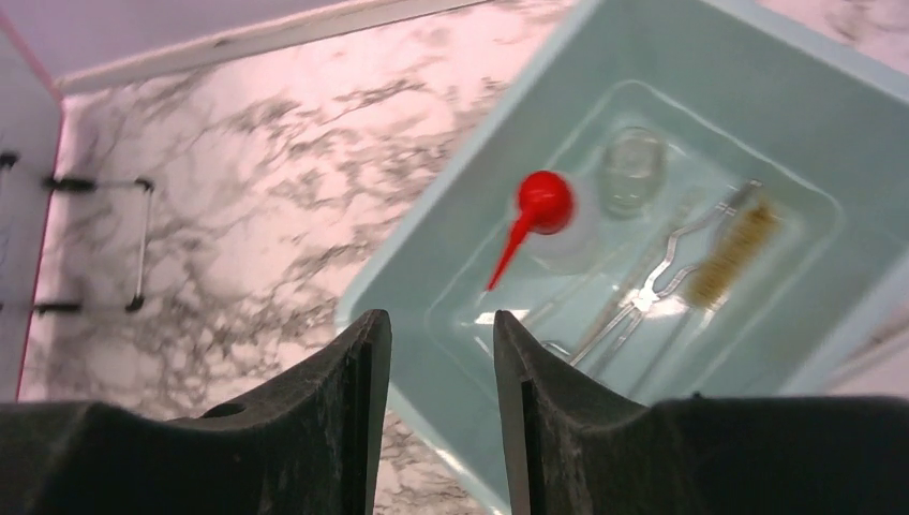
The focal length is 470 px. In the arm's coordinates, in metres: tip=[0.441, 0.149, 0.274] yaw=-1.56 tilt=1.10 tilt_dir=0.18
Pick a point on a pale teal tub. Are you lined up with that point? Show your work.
Pale teal tub: at (771, 106)
Where the gripper would land if it went straight down: (546, 340)
Gap right in the picture ~ 0.151 m
Gap up in the picture ~ 0.130 m
Picture right, in the arm's axes = (cos(yaw), sin(yaw)) = (cos(-1.56), sin(-1.56)) = (0.011, -1.000)
Picture up, in the arm's axes = (-sin(yaw), cos(yaw)) = (1.000, 0.011)
Move = gap right * picture right + gap up * picture up = 0.151 * (0.011, -1.000) + 0.130 * (1.000, 0.011) = (0.132, -0.150) m
New position = tip + move = (0.441, 0.149) + (0.132, -0.150) = (0.573, -0.001) m
Length of the move = sqrt(0.132**2 + (-0.150)**2) = 0.200 m
Lined up (within 0.02 m)? 0.200 >= 0.02, so no
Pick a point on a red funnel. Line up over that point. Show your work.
Red funnel: at (544, 192)
Where the gripper would land if it went straight down: (546, 340)
Gap right in the picture ~ 0.022 m
Gap up in the picture ~ 0.074 m
Picture right, in the arm's axes = (cos(yaw), sin(yaw)) = (cos(-1.56), sin(-1.56)) = (0.011, -1.000)
Picture up, in the arm's axes = (-sin(yaw), cos(yaw)) = (1.000, 0.011)
Move = gap right * picture right + gap up * picture up = 0.022 * (0.011, -1.000) + 0.074 * (1.000, 0.011) = (0.074, -0.021) m
New position = tip + move = (0.441, 0.149) + (0.074, -0.021) = (0.515, 0.128) m
Length of the move = sqrt(0.074**2 + (-0.021)**2) = 0.077 m
Lined up before moving (within 0.02 m)? 0.077 >= 0.02, so no
